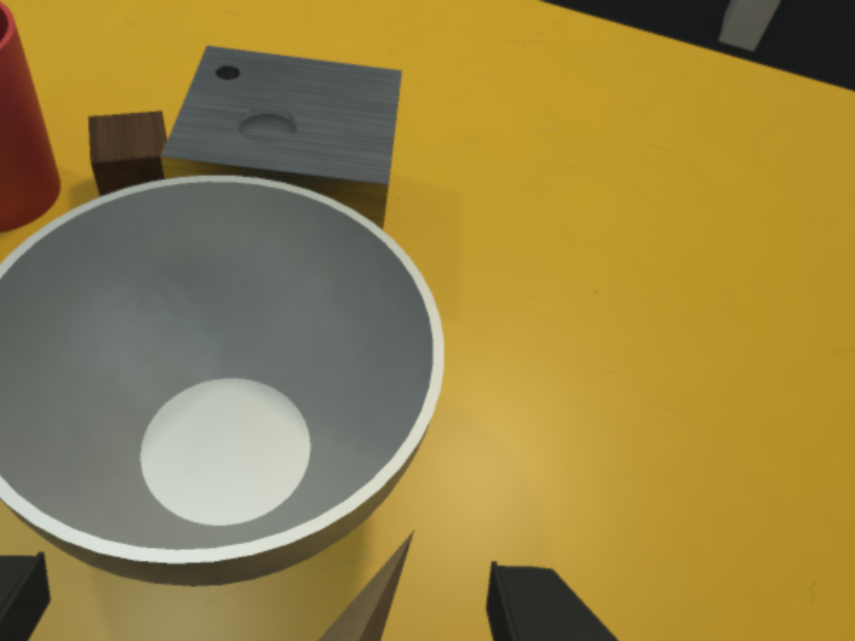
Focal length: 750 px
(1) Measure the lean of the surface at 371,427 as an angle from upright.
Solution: about 36°
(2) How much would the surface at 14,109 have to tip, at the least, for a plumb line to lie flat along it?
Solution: about 1°
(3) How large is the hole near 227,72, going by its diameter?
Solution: about 13 millimeters
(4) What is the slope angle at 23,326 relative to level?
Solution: about 77°
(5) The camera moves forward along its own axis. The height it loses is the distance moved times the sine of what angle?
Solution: about 50°
